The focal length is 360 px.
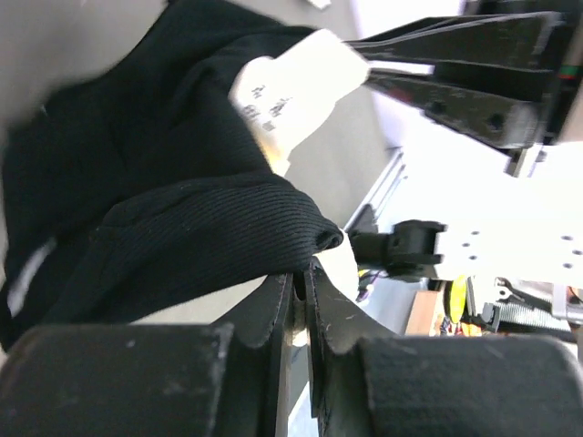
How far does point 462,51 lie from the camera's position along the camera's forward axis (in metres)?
0.165

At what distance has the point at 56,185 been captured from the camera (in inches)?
9.86

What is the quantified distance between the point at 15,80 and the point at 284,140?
188mm

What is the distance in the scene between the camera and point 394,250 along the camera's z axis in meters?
0.520

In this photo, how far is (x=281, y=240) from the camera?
13.4 cm

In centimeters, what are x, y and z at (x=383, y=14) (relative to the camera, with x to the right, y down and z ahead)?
(15.8, -37.4, 64.2)

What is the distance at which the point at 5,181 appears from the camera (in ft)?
0.745

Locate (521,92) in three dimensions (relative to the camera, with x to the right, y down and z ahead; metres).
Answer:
(0.099, -0.056, 0.155)

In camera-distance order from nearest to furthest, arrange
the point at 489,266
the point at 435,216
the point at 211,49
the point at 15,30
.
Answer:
the point at 211,49 < the point at 15,30 < the point at 489,266 < the point at 435,216

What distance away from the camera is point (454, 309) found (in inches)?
38.40

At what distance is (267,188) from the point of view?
5.81 inches

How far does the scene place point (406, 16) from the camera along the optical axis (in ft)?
2.072

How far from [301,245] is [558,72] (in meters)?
0.130

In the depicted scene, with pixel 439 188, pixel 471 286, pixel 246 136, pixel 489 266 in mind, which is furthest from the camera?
pixel 471 286

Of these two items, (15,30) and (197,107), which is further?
(15,30)

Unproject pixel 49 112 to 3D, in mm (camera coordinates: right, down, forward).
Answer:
(-173, -75, 247)

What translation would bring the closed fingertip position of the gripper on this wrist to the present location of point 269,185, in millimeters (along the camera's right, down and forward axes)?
(-12, -33, 0)

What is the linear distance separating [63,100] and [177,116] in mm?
119

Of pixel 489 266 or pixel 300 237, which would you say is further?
pixel 489 266

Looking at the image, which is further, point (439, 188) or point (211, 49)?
point (439, 188)

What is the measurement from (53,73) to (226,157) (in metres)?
0.176

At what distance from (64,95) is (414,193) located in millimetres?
776

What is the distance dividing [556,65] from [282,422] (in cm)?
17.0

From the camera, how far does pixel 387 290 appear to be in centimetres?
73.9

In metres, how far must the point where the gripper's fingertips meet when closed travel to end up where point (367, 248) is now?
0.423

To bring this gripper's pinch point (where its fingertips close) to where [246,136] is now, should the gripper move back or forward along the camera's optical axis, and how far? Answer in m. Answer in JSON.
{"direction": "forward", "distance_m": 0.020}

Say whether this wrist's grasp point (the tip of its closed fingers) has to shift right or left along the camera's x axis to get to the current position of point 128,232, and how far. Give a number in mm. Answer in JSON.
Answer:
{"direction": "left", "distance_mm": 66}
